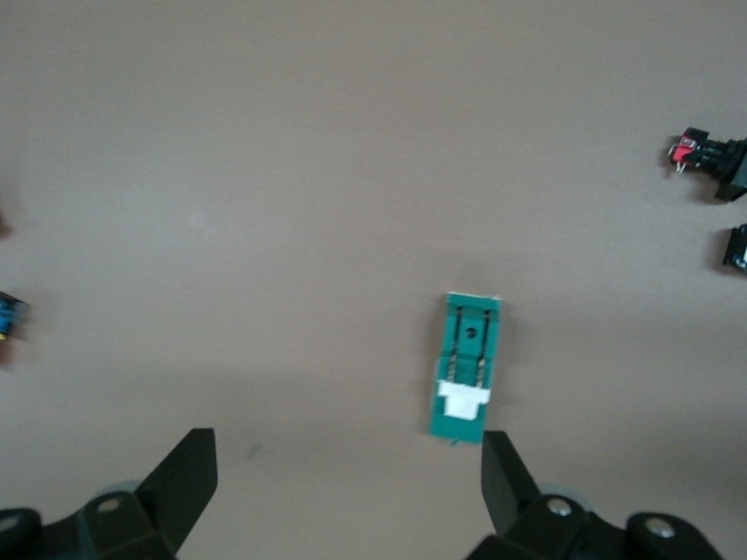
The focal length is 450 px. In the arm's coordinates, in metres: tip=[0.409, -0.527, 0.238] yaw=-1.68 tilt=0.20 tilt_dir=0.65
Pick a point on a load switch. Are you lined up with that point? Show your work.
Load switch: pixel (467, 365)
Going straight down, the gripper lands at: (403, 368)
Offset right in the picture ≈ 0.054 m
Offset up in the picture ≈ 0.008 m
Picture right, in the arm's axes = (cos(yaw), sin(yaw)) = (cos(-1.68), sin(-1.68)) = (-0.109, -0.994)
Picture up, in the arm's axes = (-sin(yaw), cos(yaw)) = (0.994, -0.109)
Move = offset right * picture right + offset up * picture up = 0.054 * (-0.109, -0.994) + 0.008 * (0.994, -0.109) = (0.002, -0.055) m
Target = tip + move = (0.409, -0.527) + (0.002, -0.055) = (0.411, -0.582) m
Length of the move = sqrt(0.002^2 + (-0.055)^2) = 0.055 m
Lined up (within 0.02 m)? 0.055 >= 0.02, so no
